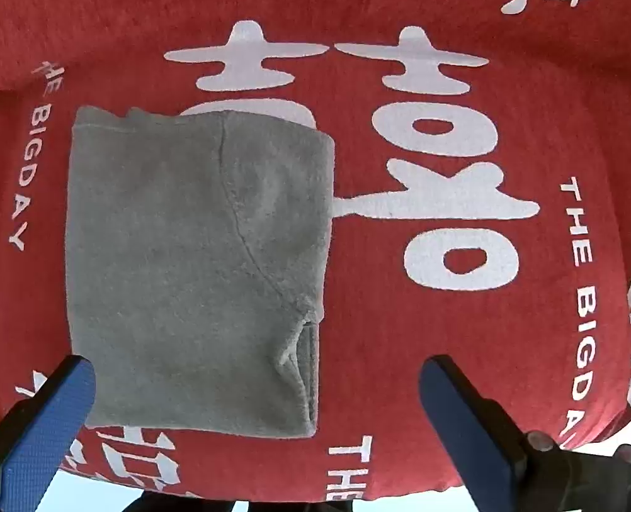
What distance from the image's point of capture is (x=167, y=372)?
0.929 feet

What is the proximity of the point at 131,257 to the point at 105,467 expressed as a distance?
0.250 m

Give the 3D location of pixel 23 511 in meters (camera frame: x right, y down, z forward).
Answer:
(-0.066, 0.063, 0.056)

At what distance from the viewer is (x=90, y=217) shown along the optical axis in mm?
295

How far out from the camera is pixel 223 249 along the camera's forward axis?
299 millimetres

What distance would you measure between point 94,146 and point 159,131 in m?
0.066

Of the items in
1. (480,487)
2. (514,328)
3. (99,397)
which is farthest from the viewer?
(514,328)

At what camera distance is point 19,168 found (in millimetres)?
370

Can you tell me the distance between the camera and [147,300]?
288 millimetres

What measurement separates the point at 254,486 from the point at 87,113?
1.374 feet

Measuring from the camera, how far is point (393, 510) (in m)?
0.938

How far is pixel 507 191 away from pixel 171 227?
0.335m

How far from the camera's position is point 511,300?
0.353m

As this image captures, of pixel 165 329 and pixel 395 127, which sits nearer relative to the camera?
pixel 165 329

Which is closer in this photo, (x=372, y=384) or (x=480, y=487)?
(x=480, y=487)

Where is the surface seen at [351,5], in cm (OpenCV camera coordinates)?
(4.9, -27.1, 35.9)

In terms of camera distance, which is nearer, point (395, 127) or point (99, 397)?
point (99, 397)

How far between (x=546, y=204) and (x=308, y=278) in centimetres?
28.7

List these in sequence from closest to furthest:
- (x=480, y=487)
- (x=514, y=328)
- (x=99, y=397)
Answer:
1. (x=480, y=487)
2. (x=99, y=397)
3. (x=514, y=328)

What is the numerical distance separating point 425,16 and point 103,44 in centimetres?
38.2

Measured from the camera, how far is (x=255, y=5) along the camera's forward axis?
35.0 centimetres

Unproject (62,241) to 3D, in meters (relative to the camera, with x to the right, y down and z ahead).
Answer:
(-0.264, -0.014, 0.345)

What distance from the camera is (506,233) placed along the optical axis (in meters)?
0.364
